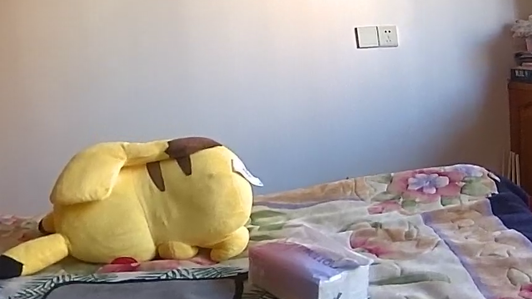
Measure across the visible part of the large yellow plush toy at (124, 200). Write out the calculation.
True size ≈ 21.3 cm
Endpoints: (119, 142), (129, 257)
Size in the image = √((129 - 119)² + (257 - 142)²) = 115 px
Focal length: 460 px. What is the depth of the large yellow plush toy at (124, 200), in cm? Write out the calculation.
Distance from the camera = focal length · true size / size in the image = 460 · 21.3 / 115 = 85.2 cm
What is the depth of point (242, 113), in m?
1.76
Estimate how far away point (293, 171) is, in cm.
178.9
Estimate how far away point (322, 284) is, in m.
0.51
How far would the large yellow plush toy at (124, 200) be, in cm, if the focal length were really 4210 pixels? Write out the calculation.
Distance from the camera = focal length · true size / size in the image = 4210 · 21.3 / 115 = 779.8 cm
